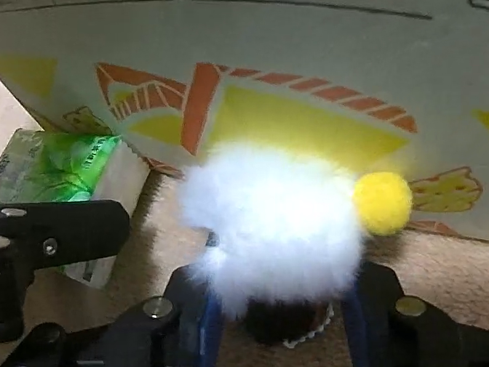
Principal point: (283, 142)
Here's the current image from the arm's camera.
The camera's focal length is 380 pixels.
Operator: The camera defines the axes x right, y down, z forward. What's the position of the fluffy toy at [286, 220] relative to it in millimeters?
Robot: (1, 18, 81)
